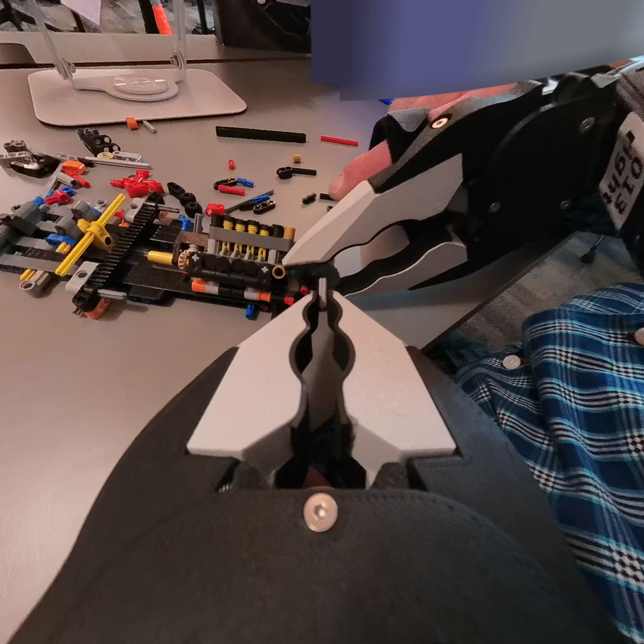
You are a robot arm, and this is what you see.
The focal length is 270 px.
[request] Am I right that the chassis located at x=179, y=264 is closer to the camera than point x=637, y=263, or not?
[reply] No
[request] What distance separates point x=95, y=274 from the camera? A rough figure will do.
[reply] Around 16 cm
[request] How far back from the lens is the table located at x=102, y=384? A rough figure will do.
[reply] Around 14 cm
